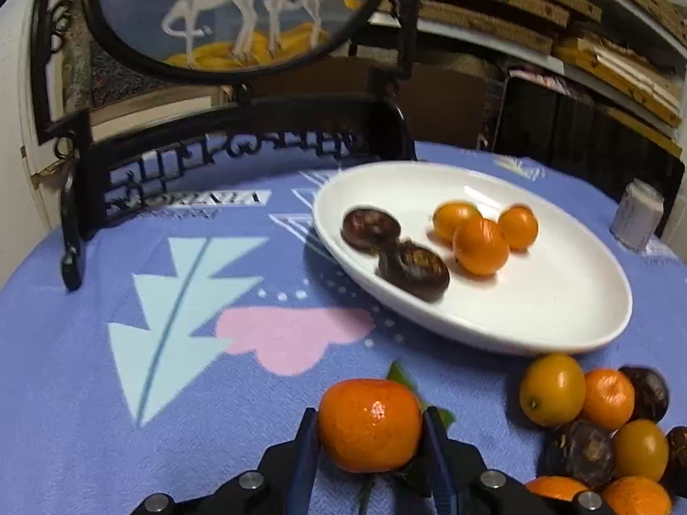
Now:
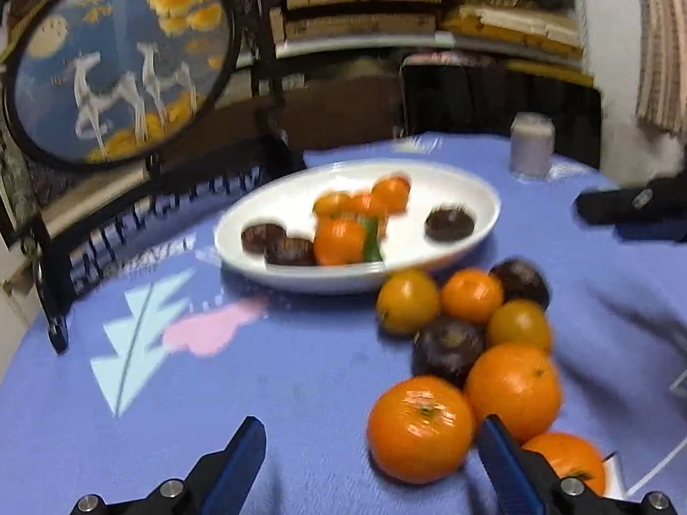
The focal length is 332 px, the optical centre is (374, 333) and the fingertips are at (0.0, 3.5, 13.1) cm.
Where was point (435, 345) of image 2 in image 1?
[580, 456]
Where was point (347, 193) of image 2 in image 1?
[478, 211]
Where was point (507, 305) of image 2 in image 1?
[638, 422]
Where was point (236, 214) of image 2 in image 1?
[339, 187]
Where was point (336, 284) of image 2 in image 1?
[466, 335]
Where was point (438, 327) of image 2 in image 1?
[583, 435]
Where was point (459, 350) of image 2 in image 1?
[596, 466]
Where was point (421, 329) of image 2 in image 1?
[564, 431]
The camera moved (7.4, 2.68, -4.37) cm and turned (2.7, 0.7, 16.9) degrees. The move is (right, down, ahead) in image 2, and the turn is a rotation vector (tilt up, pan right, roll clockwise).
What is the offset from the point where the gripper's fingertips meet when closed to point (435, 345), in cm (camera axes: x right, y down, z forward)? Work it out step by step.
Same point in image 1: (580, 456)
Lens distortion: too large to triangulate
Depth by eye ≈ 16.5 cm
Right of the camera = (x - centre x) · depth / focal length = (435 - 374) · 16.5 / 332 = 3.0 cm
Down from the camera = (y - centre y) · depth / focal length = (345 - 333) · 16.5 / 332 = 0.6 cm
Offset = (right, down, depth) - fingertips = (3.0, 0.6, 16.5) - (0.0, 3.5, 13.1) = (3.0, -2.9, 3.4) cm
Between the fingers? no
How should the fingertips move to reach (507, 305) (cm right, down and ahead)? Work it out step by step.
Same point in image 1: (638, 422)
Lens distortion: too large to triangulate
Depth by eye ≈ 16.6 cm
Right of the camera ≈ 7.1 cm
Down from the camera ≈ -1.5 cm
Offset = (right, down, depth) - fingertips = (7.1, -1.5, 16.6) - (0.0, 3.5, 13.1) = (7.1, -5.0, 3.5) cm
Between the fingers? no
